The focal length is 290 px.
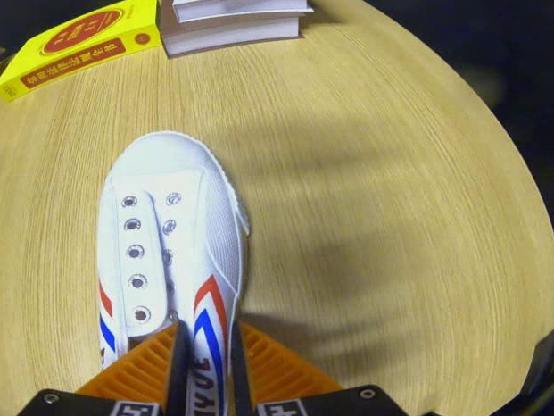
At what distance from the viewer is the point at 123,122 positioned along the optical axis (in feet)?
0.78

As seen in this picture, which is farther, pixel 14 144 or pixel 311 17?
pixel 311 17

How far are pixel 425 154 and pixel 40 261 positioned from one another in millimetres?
320

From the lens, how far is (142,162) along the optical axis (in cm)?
16.2

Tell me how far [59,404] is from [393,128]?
278mm

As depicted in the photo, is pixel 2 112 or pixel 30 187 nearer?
pixel 30 187

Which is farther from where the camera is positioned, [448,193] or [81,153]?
[81,153]

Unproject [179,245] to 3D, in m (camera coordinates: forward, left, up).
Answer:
(0.145, 0.050, -0.022)

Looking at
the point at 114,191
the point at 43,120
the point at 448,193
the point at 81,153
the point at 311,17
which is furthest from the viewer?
the point at 311,17

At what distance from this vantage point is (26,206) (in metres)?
0.20

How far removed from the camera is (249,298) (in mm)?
161

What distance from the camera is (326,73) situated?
0.867 ft

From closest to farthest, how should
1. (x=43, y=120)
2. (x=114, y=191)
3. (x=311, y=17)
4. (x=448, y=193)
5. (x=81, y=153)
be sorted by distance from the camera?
(x=114, y=191) → (x=448, y=193) → (x=81, y=153) → (x=43, y=120) → (x=311, y=17)

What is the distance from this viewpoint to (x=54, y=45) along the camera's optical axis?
0.887 feet

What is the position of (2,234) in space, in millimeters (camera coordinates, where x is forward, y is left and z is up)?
(180, 248, -29)

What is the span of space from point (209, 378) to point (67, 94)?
37.7cm

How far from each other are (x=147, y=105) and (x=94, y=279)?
192 mm

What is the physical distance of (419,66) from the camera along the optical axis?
0.909 feet

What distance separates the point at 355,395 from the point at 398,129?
0.717 feet

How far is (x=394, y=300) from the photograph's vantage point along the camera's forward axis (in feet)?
0.52

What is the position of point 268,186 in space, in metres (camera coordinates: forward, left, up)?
(0.199, 0.005, 0.017)

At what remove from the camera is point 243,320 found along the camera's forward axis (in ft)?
0.51

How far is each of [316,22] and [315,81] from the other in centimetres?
17.4
